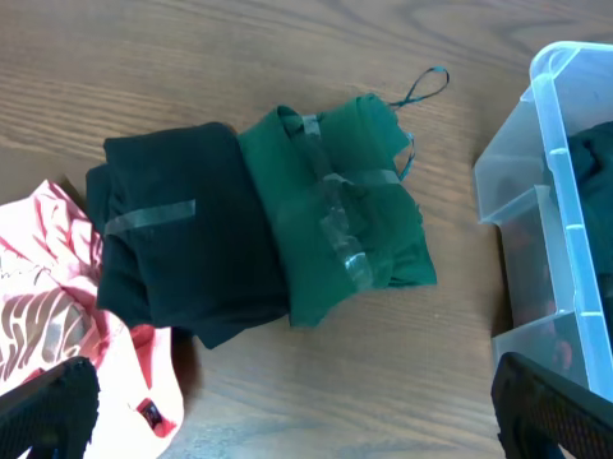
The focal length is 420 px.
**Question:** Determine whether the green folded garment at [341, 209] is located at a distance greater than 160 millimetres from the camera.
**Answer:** yes

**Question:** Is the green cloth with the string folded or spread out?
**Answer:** folded

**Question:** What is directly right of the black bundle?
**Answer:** the green cloth bundle

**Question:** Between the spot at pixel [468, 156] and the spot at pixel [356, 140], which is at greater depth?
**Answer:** spot at pixel [468, 156]

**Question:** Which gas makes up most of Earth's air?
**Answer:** nitrogen

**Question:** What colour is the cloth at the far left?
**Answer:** pink and white

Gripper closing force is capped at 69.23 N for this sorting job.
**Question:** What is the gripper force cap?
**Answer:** The gripper closing force is capped at 69.23 N.

